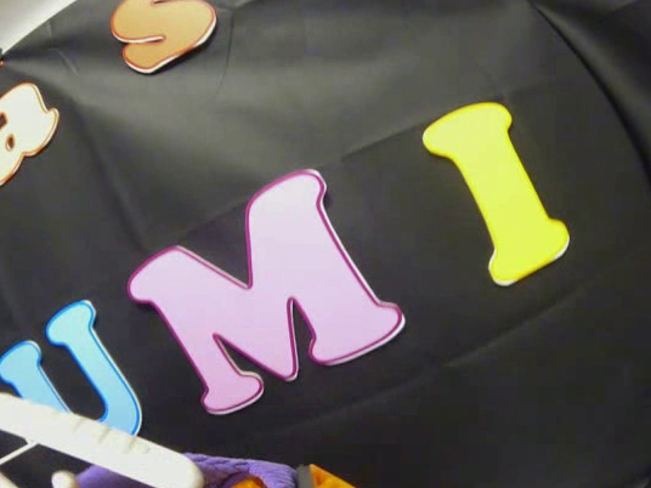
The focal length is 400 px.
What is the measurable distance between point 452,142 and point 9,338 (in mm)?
853

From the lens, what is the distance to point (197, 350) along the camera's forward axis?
516 mm

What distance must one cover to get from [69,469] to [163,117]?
788mm

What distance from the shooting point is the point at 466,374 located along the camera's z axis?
514mm

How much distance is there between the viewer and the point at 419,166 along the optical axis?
1.733 ft

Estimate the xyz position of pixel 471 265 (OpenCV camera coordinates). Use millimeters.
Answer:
(206, 29, 518)

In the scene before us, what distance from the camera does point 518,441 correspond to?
515mm

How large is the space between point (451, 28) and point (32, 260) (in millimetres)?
853

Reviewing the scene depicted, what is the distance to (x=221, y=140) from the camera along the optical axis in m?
0.542

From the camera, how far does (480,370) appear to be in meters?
0.514

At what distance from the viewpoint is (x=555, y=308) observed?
0.515m

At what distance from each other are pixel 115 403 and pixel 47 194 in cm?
42.7

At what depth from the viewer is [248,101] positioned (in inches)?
21.52

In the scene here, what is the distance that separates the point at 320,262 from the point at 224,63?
0.395 m

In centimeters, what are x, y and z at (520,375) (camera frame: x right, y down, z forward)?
(30.6, 21.7, 51.4)

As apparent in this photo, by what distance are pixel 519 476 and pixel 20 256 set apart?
3.327 feet

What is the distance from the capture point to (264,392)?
512 millimetres

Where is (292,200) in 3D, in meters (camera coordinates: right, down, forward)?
(-0.044, -0.067, 0.522)
